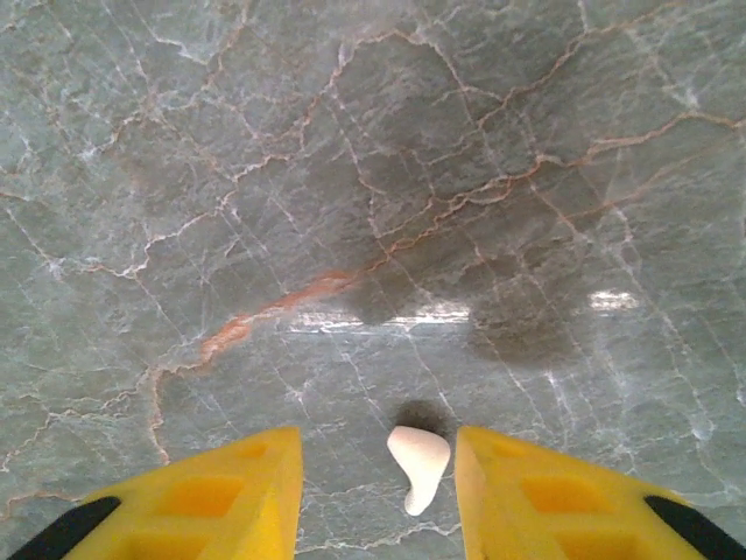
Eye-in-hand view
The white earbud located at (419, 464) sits 1.2 inches from the gripper's fingertips.
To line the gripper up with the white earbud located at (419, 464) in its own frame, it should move 0.4 inches right and 0.9 inches down.
